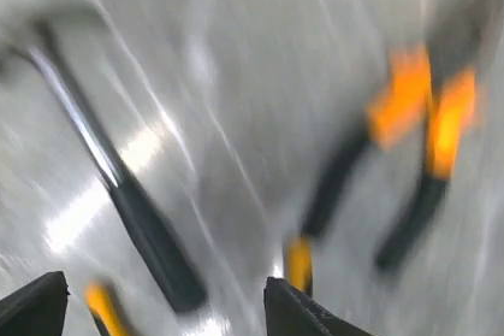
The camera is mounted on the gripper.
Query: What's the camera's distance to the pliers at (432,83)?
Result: approximately 20.9 cm
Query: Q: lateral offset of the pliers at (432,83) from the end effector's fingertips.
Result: right 11.6 cm
